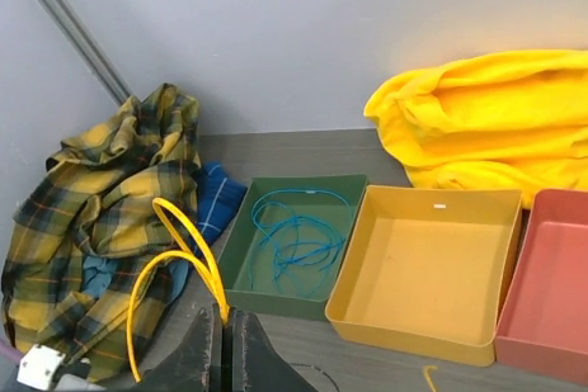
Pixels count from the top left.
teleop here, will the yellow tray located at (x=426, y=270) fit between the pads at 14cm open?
no
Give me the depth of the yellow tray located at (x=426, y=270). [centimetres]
62.0cm
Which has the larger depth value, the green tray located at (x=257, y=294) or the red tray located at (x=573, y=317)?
the green tray
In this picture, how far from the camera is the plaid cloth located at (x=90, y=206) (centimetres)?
73.4cm
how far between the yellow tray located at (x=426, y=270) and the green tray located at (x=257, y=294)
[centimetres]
21.4cm
